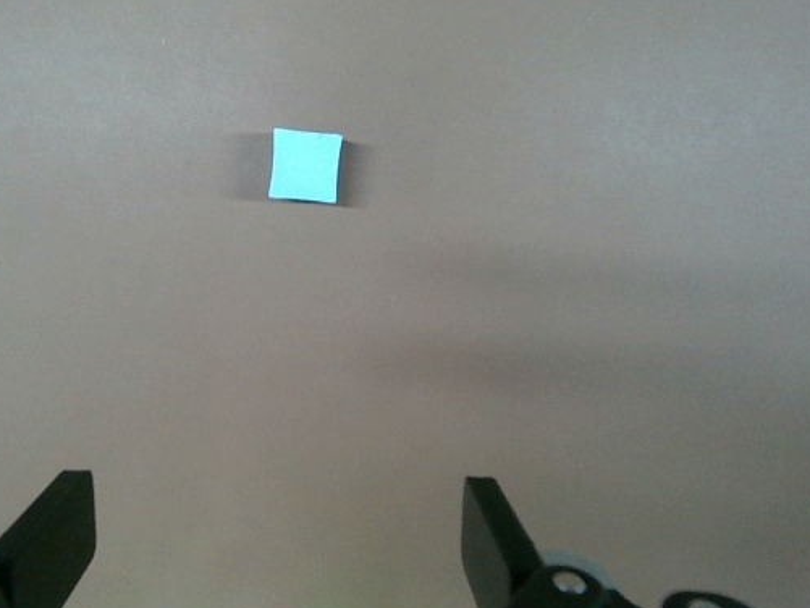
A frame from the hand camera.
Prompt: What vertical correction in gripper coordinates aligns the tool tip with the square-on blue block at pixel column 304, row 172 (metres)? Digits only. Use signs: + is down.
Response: -0.118

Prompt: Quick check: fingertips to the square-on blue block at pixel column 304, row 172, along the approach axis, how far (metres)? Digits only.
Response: 0.398

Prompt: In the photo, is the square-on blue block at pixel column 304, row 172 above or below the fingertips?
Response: above

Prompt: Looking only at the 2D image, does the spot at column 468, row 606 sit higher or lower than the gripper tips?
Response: lower

